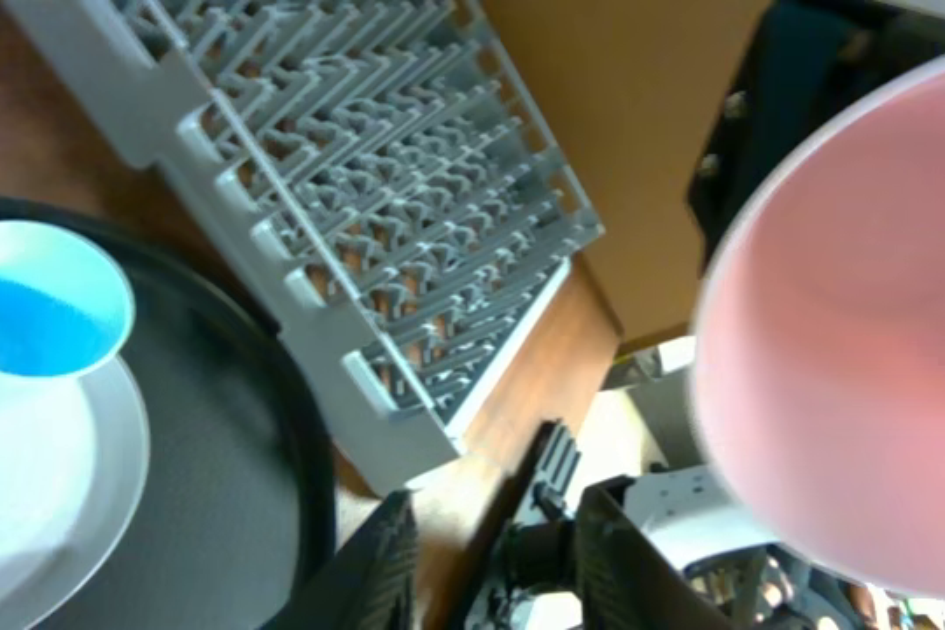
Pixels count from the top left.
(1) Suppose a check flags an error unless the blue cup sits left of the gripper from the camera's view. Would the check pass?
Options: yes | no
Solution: yes
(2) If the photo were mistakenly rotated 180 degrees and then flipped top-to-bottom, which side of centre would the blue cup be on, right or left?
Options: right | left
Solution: right
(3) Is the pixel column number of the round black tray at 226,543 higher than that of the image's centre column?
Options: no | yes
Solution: no
